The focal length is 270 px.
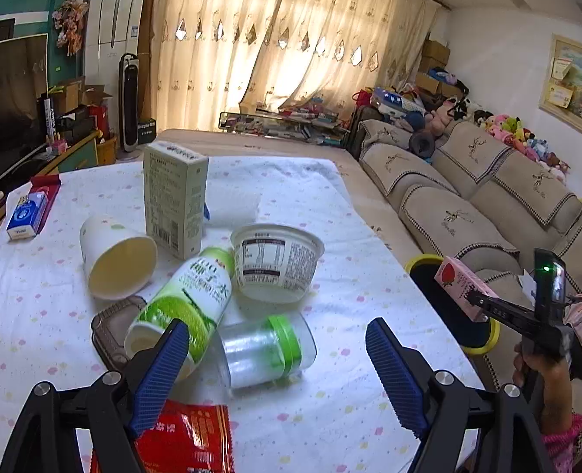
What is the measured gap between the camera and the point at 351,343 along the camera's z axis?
9.93 inches

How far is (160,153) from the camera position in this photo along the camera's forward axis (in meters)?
0.237

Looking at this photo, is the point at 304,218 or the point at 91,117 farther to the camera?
the point at 91,117

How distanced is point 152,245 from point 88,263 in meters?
0.068

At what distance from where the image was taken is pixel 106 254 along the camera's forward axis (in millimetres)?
195

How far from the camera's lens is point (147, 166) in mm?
254

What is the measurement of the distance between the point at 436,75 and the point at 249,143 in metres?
2.021

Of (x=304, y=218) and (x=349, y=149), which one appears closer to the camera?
(x=304, y=218)

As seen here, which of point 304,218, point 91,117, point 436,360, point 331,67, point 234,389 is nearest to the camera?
point 234,389

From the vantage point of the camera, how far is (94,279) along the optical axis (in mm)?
193

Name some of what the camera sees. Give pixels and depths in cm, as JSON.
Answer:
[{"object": "green bottle", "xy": [186, 303], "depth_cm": 16.4}, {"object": "red packet", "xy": [186, 444], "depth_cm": 12.9}, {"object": "tall box", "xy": [174, 199], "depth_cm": 25.2}, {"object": "green lid", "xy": [285, 345], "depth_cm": 18.6}, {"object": "white tub", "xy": [276, 262], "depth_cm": 22.6}, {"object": "dark plastic lid", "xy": [114, 332], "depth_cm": 17.3}]

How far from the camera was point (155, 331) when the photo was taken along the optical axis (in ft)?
0.447

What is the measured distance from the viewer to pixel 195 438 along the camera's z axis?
5.35 inches

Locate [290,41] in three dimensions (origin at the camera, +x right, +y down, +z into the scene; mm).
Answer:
(31, -2002, 2204)

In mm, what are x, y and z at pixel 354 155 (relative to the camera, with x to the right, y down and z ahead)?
(610, -784, 2445)

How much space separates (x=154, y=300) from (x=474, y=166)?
2182 mm

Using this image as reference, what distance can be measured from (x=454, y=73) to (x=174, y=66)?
2.935 m

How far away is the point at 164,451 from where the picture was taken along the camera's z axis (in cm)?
12.0
